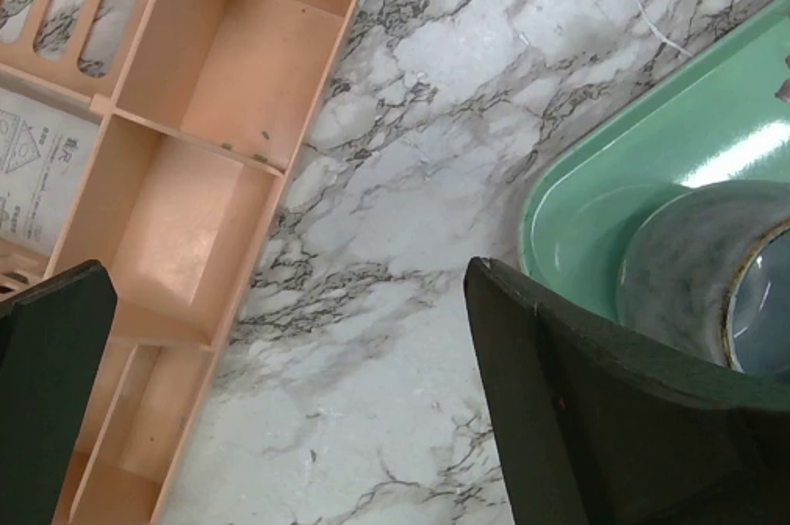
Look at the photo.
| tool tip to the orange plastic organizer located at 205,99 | 6.6 inches |
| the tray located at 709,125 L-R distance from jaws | Right 7.6 inches |
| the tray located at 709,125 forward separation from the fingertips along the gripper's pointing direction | 5.0 inches |
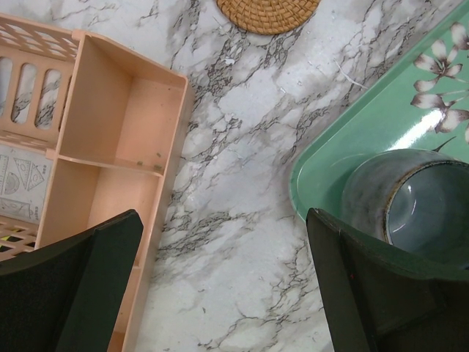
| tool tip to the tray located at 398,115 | 8.4 inches |
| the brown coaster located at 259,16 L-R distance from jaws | Right 1.2 inches |
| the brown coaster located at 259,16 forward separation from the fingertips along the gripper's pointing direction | 8.0 inches |
